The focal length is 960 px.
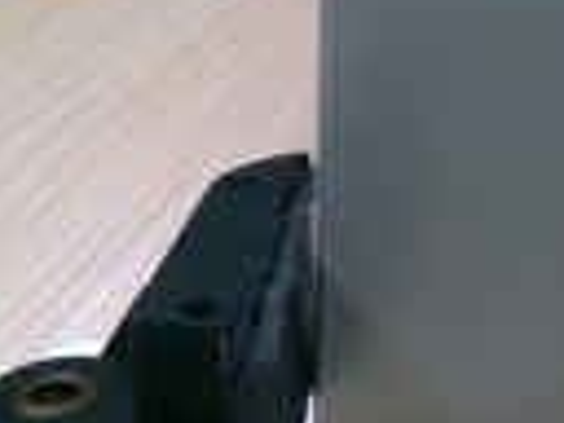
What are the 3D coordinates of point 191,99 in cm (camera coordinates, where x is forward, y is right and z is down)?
(41.8, -3.7, -4.8)

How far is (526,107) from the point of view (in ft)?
0.23

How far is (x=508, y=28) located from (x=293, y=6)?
42.0 cm

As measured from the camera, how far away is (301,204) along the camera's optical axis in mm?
98

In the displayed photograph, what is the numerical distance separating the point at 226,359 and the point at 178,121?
334 mm

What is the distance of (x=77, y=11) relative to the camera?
472 mm

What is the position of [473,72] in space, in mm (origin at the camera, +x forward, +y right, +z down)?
(71, 14, -10)

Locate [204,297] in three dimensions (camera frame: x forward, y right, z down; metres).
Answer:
(0.080, -0.006, 0.007)

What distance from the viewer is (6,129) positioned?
39.9cm

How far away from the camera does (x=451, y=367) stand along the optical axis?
0.293 feet

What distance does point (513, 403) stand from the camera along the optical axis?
0.09 meters

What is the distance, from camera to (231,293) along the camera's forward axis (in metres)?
0.08

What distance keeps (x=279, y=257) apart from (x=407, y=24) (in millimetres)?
28

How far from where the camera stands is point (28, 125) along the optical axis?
0.40 m

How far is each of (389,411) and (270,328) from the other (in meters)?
0.02

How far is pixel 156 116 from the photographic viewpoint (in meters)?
0.41
